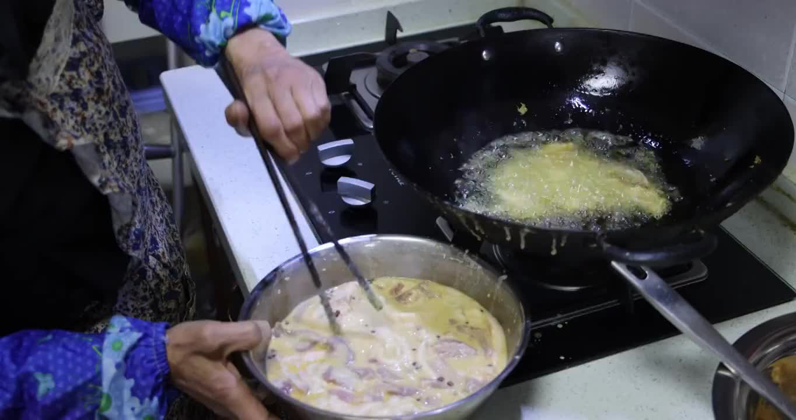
**Question:** Using depth, how far is the wok handle at column 662, row 253 from the spot at pixel column 97, row 72? Give it in millimeters.
**Answer:** 527mm

**Question:** Guess how far the wok handle at column 662, row 253 is from the lens. Give it in millimeters.
**Answer:** 871mm

**Question:** I'd like to know the distance between the spot at pixel column 56, row 183 and the spot at pixel column 596, row 100. Give it in millimeters.
**Answer:** 610mm

